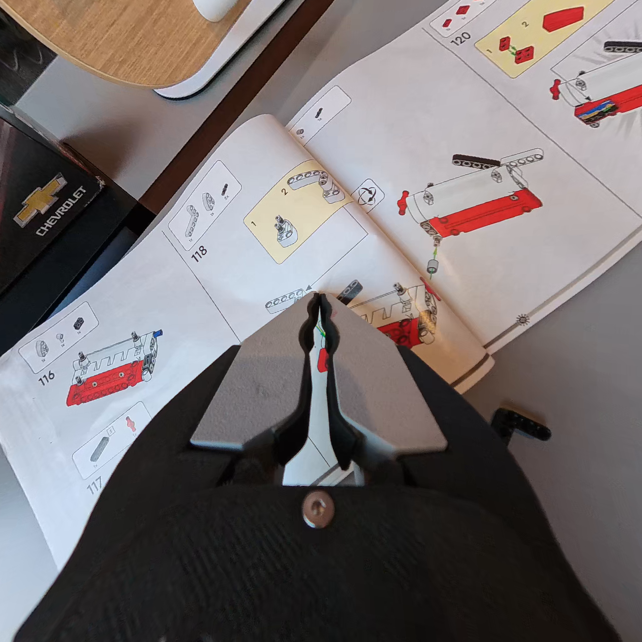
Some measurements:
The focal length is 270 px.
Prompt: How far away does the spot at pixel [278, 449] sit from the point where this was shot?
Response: 7.0 centimetres

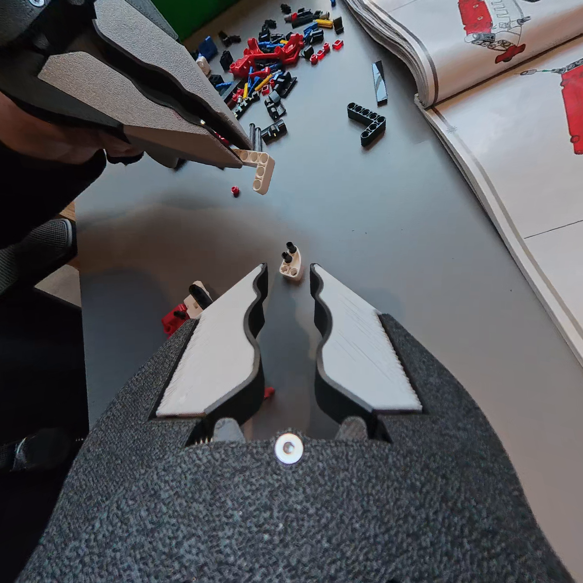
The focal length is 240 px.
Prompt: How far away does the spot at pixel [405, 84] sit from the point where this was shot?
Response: 20.1 centimetres

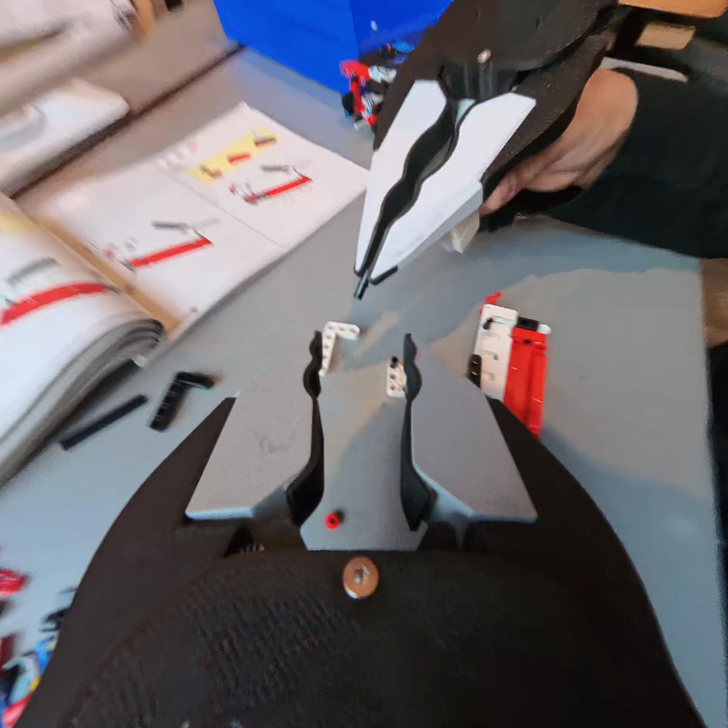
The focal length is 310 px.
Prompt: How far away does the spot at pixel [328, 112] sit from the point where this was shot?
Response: 36.0 centimetres

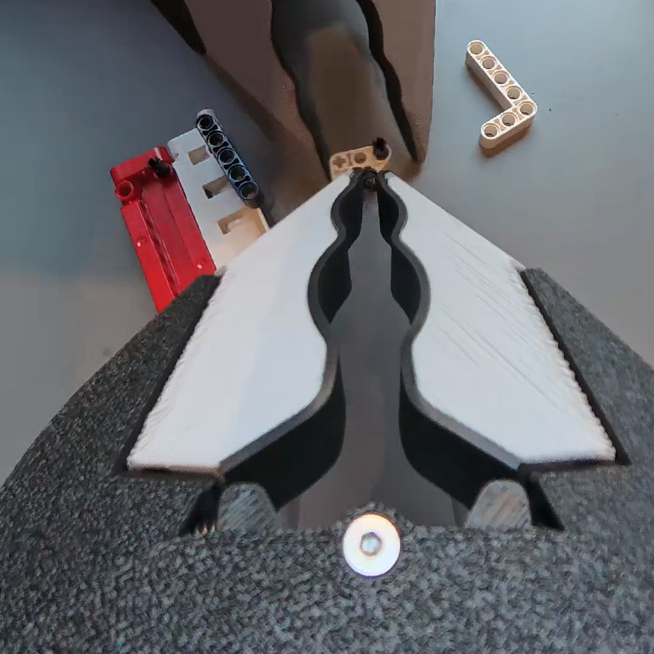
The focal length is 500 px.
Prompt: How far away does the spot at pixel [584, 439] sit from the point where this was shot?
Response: 6.8 centimetres

